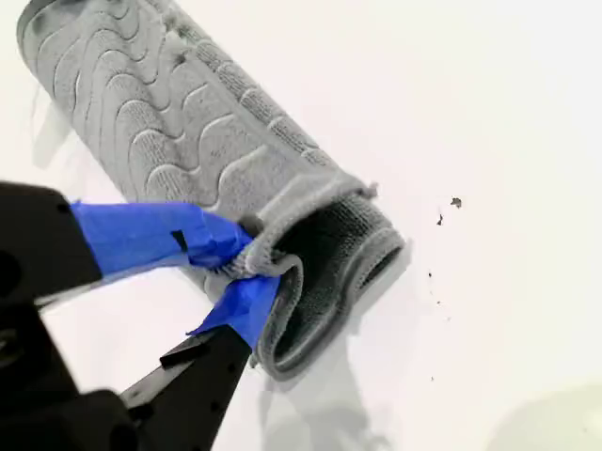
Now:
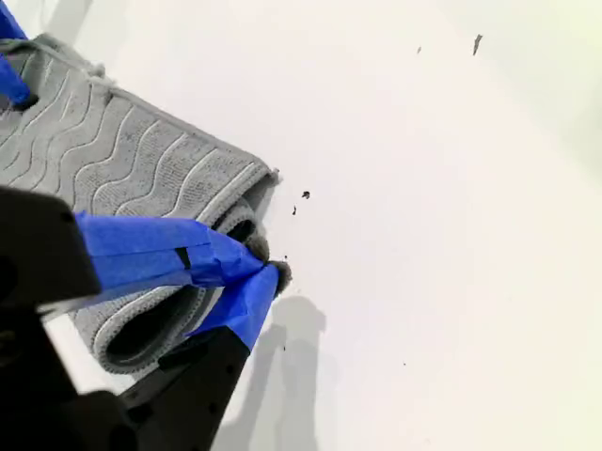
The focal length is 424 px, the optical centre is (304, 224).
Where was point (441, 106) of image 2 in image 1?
out of view
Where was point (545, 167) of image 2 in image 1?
out of view
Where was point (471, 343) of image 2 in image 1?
out of view
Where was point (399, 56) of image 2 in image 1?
out of view
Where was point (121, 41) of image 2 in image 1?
out of view
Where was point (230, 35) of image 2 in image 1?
out of view
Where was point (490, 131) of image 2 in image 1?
out of view
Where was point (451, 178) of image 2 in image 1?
out of view
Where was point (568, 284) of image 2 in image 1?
out of view
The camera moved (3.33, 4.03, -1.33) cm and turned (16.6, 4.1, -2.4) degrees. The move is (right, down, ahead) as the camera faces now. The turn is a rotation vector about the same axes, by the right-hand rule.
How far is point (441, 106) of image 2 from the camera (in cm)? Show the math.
Same point in image 1: out of view, so can't triangulate
Depth by eye: about 16.0 cm
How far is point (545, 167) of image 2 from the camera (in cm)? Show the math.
Same point in image 1: out of view, so can't triangulate
Depth by eye: about 13.4 cm
